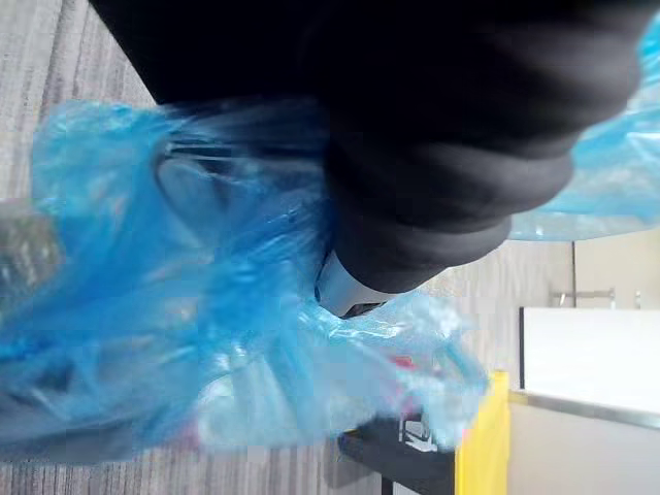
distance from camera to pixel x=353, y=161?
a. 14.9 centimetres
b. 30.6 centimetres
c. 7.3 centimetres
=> c
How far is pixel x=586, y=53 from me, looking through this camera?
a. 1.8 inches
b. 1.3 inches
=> a
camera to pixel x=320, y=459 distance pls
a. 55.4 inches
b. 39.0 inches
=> b
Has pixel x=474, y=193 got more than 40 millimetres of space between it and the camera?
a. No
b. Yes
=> b
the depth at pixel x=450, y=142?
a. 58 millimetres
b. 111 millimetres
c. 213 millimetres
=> a
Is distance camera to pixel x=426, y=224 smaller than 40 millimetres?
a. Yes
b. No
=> b
